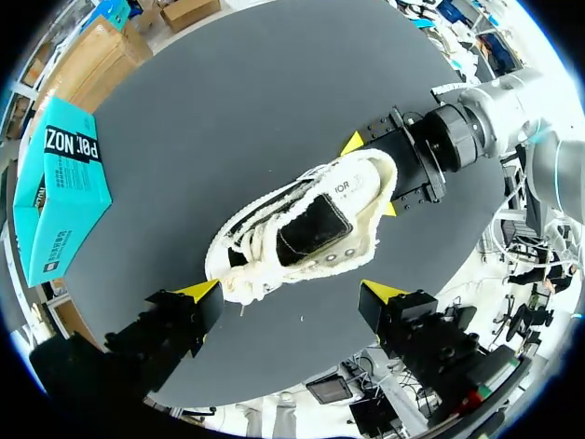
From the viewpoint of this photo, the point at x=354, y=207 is 0.223 m away.
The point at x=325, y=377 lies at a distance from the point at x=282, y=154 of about 1.044 m.
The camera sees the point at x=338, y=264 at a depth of 0.159 m.
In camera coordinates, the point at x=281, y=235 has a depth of 0.187 m.
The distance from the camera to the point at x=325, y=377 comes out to 0.752 m.
